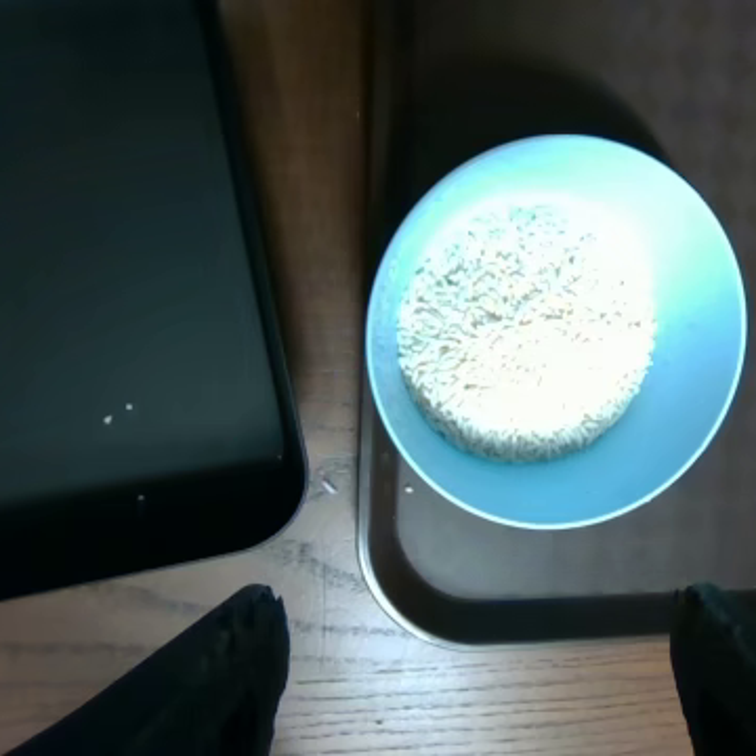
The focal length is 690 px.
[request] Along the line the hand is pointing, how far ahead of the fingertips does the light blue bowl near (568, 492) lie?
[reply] 12.4 centimeters.
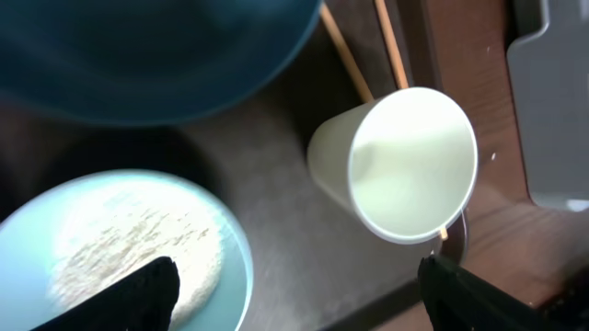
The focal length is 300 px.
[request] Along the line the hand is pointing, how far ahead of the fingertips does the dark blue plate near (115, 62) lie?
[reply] 10.9 centimeters.
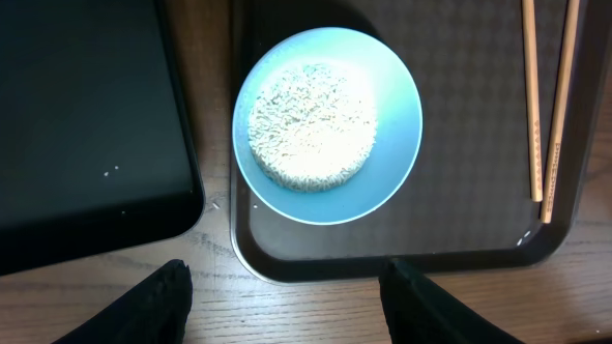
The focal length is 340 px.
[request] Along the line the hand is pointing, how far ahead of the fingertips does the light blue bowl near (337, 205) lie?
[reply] 12.7 centimeters.
